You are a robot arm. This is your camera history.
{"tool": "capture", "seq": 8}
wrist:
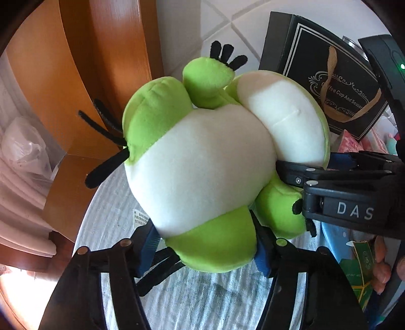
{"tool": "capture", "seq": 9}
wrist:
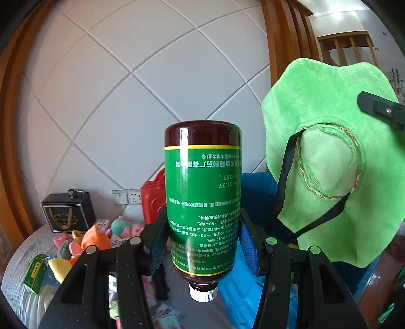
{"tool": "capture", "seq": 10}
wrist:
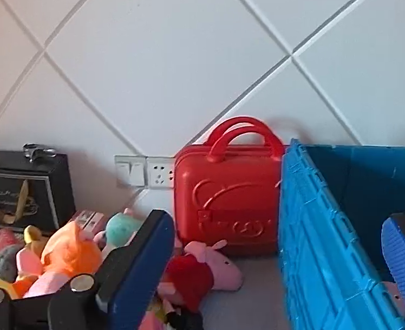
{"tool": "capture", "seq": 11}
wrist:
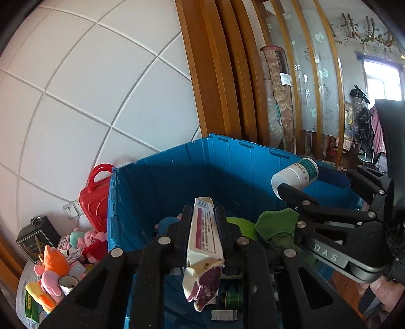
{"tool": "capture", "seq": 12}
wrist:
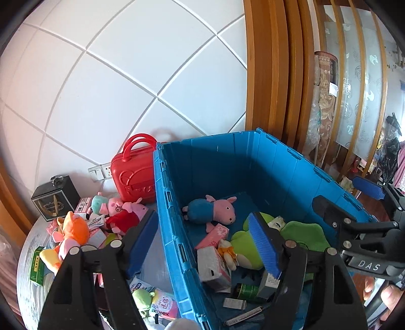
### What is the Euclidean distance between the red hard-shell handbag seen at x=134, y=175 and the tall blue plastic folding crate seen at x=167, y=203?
35.5 centimeters

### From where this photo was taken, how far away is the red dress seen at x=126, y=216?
49.4 centimeters

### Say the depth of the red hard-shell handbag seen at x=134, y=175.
55.3 centimeters

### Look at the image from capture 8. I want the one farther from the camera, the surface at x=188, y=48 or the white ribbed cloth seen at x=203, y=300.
The surface at x=188, y=48

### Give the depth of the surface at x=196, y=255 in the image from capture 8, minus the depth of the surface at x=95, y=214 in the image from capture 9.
-56.4 centimeters

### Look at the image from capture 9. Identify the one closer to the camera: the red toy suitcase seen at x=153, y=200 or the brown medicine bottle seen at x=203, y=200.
The brown medicine bottle

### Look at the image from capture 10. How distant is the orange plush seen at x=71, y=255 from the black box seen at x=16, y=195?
35.7 centimeters

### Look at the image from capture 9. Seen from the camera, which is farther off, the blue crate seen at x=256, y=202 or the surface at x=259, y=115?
The surface at x=259, y=115

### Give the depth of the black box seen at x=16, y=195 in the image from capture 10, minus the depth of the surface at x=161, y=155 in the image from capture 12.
29.4 centimeters

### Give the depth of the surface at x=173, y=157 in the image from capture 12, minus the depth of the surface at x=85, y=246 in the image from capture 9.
21.9 centimeters

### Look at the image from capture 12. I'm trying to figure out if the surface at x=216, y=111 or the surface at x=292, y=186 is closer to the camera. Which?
The surface at x=292, y=186

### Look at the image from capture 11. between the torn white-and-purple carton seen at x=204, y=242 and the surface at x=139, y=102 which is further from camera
The surface at x=139, y=102

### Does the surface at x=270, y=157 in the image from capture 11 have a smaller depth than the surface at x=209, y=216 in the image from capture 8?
No

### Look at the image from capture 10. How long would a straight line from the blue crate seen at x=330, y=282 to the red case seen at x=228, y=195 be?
36.5 centimeters

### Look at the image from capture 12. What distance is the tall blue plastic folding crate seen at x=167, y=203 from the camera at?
26.1 centimeters

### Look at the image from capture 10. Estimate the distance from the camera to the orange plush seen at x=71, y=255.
45.0 centimeters

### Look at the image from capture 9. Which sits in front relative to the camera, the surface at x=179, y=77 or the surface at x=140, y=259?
The surface at x=140, y=259

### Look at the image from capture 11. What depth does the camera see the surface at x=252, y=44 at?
67.5 centimeters

